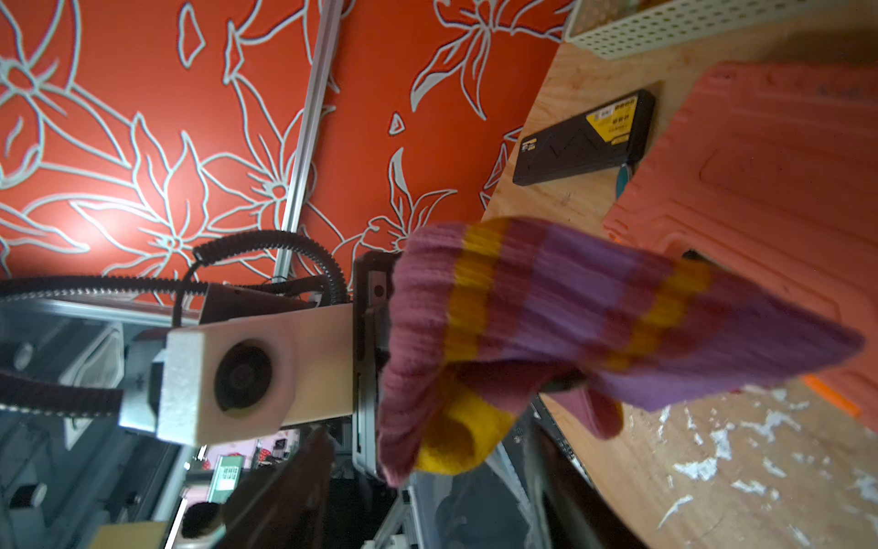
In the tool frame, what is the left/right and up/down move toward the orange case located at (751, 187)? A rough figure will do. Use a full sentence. To center the orange case located at (751, 187) on the tool axis, the gripper moves 27 centimetres to the right and 3 centimetres up.
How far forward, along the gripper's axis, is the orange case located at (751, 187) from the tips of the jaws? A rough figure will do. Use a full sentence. Along where the gripper points, the separation between its tips and the orange case located at (751, 187) is 20 centimetres.
